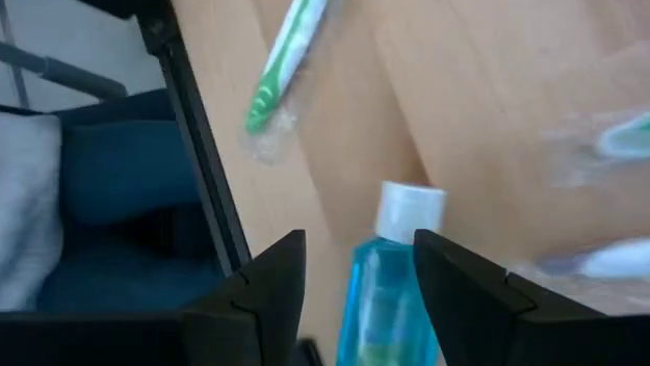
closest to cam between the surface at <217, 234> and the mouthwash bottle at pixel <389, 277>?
the mouthwash bottle at pixel <389, 277>

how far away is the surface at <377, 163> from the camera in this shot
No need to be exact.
138 mm

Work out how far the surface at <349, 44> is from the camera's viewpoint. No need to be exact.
140 mm

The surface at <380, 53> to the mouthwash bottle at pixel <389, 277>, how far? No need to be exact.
87 mm

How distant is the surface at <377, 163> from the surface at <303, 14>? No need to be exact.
69 mm

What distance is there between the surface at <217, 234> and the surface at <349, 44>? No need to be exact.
113 mm

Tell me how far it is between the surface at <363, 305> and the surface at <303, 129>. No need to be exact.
78 mm

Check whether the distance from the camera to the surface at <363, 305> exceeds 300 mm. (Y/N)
N

